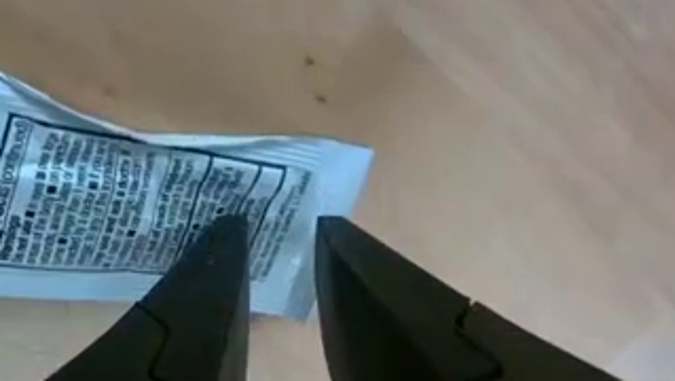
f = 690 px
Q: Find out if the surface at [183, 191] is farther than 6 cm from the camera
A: Yes.
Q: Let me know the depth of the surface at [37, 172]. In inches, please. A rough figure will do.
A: It's roughly 3 in from the lens.
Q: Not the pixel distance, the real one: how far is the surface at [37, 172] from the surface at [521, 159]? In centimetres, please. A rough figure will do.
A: Best guess: 8 cm.
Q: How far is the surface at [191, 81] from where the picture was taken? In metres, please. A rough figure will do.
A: That's 0.09 m.
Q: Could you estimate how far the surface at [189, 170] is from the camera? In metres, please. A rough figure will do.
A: About 0.10 m from the camera.
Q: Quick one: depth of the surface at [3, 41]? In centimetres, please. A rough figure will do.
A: I'd estimate 8 cm.
